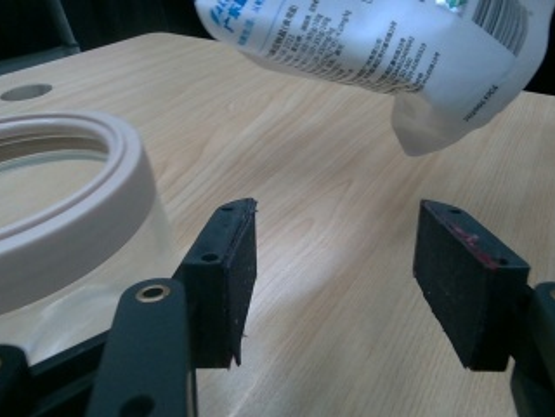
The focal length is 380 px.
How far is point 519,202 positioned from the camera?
227 millimetres

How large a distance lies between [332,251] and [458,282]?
0.417 ft

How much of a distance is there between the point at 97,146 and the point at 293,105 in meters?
0.259

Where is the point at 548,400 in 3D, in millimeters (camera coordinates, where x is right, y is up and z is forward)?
(44, -31, 58)

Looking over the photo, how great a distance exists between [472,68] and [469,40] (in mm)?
11

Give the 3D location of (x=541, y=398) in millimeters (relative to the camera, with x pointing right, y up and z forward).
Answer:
(44, -32, 59)

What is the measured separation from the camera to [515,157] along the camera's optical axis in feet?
0.880

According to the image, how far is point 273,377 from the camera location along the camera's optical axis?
0.495 feet

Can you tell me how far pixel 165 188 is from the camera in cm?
26.1

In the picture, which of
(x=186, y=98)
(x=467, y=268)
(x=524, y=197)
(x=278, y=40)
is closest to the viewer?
(x=467, y=268)

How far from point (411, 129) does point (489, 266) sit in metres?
0.131

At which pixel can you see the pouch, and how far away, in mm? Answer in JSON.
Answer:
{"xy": [366, 44], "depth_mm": 150}

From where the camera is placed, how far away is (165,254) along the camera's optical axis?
0.678 feet

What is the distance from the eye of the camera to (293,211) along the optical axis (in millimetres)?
233

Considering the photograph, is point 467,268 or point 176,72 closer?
point 467,268

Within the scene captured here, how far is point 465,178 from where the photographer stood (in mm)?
252

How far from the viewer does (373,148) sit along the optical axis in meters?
0.288

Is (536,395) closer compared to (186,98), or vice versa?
(536,395)
